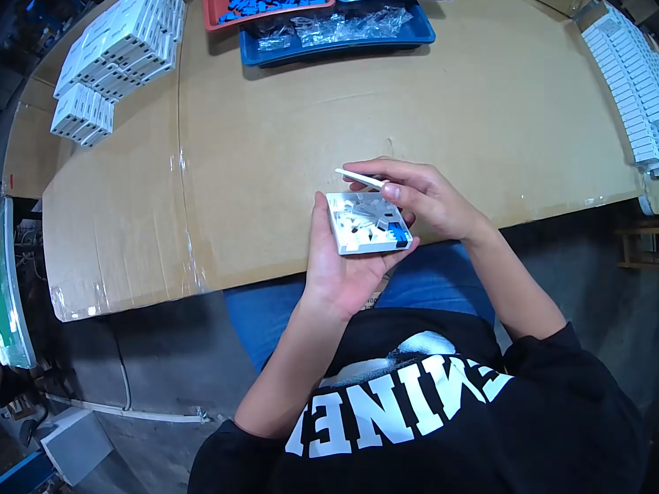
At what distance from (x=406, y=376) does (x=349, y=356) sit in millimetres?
119

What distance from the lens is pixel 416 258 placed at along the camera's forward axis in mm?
486

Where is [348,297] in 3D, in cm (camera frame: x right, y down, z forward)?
(2.0, 5.4, 29.0)

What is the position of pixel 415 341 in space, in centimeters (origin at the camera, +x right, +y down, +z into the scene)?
(12.9, 14.2, 37.6)

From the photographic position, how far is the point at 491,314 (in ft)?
1.34

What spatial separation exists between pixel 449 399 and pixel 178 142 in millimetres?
584

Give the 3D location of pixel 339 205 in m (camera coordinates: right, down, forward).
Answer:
(0.012, -0.052, 0.338)

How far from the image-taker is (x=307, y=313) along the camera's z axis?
0.29 meters

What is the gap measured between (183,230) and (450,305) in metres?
0.48

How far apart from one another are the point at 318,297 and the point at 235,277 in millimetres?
199

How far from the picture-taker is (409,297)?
0.45m

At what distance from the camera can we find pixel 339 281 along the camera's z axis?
0.29m

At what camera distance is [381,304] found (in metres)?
0.48

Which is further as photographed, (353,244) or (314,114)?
(314,114)

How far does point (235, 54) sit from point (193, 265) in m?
0.42

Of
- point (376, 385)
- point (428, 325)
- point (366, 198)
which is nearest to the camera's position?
point (376, 385)

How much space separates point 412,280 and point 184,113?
54.1 centimetres

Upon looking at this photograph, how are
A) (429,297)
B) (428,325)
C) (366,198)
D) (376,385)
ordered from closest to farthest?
(376,385)
(366,198)
(428,325)
(429,297)

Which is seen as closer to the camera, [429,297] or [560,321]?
[560,321]

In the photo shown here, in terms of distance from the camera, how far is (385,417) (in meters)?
0.26

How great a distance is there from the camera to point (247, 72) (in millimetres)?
422

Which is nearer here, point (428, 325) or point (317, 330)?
point (317, 330)

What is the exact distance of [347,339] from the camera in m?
0.38
